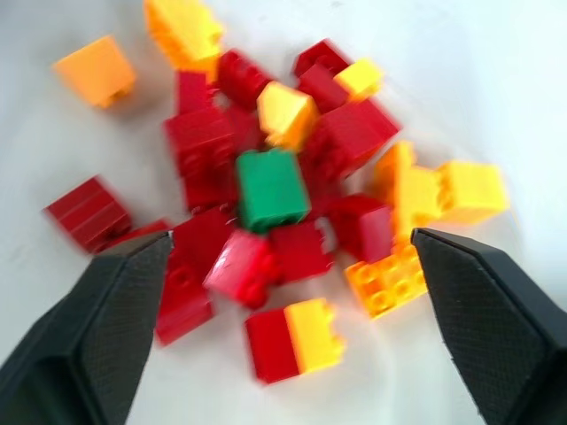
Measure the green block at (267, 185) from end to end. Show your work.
Actual span ≈ 4.0 cm
Opposite edges: (257, 152), (279, 224)
Span in pixels = √((279 − 257)² + (224 − 152)²) = 75 px
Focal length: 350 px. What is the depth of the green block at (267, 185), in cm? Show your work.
Depth = focal length × actual span / span in pixels = 350 × 4.0 / 75 = 18.7 cm
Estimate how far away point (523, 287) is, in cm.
6.6
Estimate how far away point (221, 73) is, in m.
0.214
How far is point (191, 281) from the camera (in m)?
0.159
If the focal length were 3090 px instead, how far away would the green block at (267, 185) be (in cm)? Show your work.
Depth = focal length × actual span / span in pixels = 3090 × 4.0 / 75 = 164.8 cm
